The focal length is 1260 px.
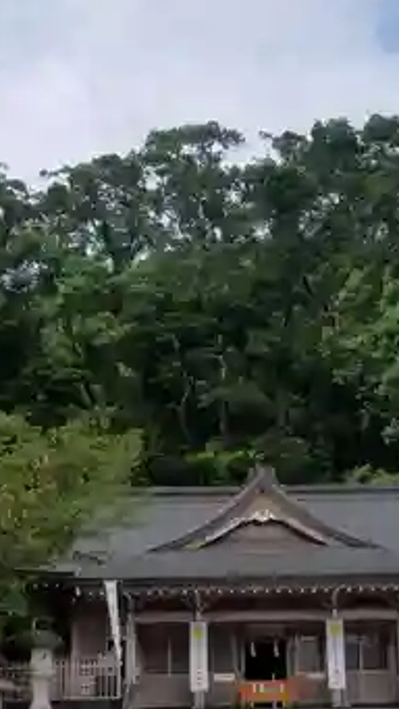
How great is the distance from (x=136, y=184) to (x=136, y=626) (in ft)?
120

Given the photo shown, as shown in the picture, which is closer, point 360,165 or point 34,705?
point 34,705

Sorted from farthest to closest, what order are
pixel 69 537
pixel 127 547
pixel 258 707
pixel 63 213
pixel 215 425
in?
pixel 63 213 → pixel 215 425 → pixel 127 547 → pixel 258 707 → pixel 69 537

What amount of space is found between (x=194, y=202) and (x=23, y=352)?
19.6 m

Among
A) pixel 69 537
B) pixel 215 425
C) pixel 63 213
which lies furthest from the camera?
pixel 63 213

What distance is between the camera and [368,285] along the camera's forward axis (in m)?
51.4

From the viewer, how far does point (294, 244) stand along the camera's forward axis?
5380cm

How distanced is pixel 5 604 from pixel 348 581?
8.49 m

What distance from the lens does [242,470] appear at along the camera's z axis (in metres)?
43.9

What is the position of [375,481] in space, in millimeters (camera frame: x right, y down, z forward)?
(5659, 4072, 40325)

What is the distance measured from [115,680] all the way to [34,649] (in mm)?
3260

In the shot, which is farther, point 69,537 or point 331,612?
point 331,612

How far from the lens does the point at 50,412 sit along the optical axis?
41723mm

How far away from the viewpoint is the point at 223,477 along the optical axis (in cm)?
4362

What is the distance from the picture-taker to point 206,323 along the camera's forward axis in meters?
47.6

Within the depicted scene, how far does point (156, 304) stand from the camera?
1874 inches

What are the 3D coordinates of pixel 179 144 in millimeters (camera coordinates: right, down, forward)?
(-908, -10030, 62045)

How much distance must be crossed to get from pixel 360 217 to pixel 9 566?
40510 mm

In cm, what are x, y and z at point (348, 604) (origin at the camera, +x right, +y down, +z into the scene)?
(329, 553, 2756)

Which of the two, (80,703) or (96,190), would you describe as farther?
(96,190)

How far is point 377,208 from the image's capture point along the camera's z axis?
188 ft

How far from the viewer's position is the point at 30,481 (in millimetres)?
21235

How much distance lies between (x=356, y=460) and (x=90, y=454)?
80.4 feet
